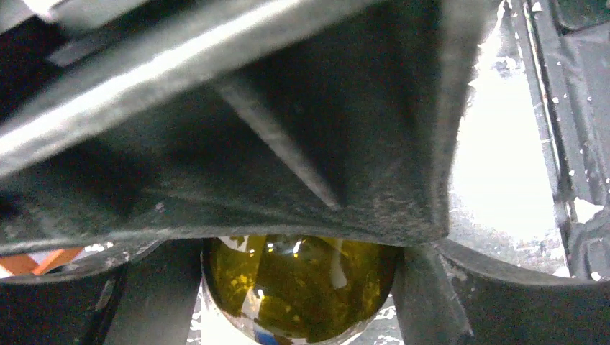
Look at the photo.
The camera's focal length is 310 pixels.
> fingertips—the dark green wine bottle distance (cm)? Format: JSON
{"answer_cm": 5.8}
